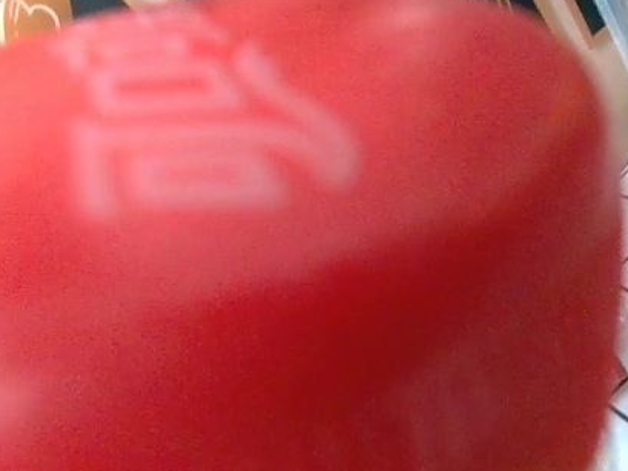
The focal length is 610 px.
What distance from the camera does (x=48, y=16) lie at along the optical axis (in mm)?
553

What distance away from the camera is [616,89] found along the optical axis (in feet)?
2.431

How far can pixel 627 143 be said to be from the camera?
76.0cm

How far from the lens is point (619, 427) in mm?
439

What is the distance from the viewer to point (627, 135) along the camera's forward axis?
75.8 cm

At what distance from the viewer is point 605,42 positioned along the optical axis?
0.722 metres
